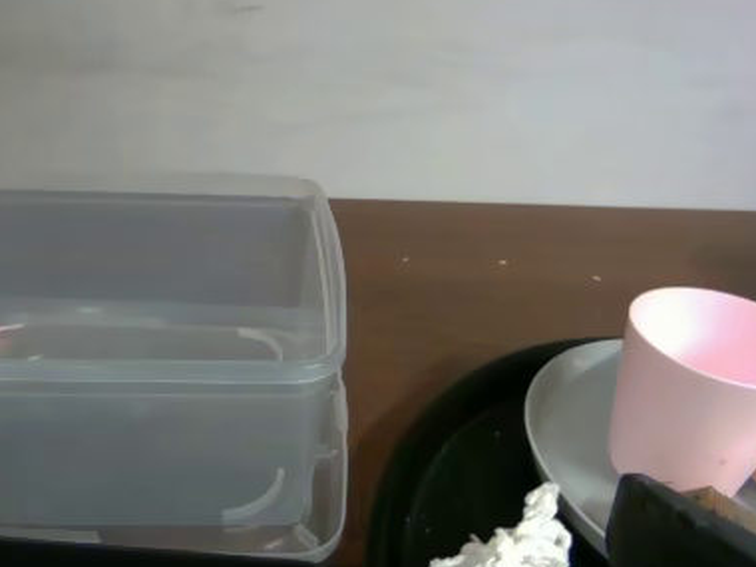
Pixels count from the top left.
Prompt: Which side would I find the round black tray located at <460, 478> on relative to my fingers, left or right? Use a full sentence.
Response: Aligning the TCP with the round black tray located at <460, 478> requires a shift to the right.

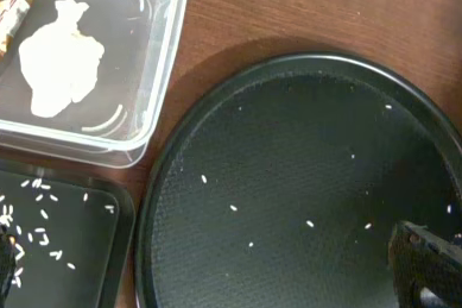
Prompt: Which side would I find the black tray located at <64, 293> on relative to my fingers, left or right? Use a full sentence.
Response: Aligning the TCP with the black tray located at <64, 293> requires a shift to the left.

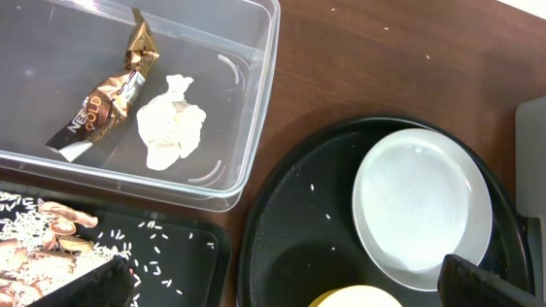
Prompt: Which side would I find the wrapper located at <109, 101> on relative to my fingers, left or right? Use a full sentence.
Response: Aligning the TCP with the wrapper located at <109, 101> requires a shift to the left.

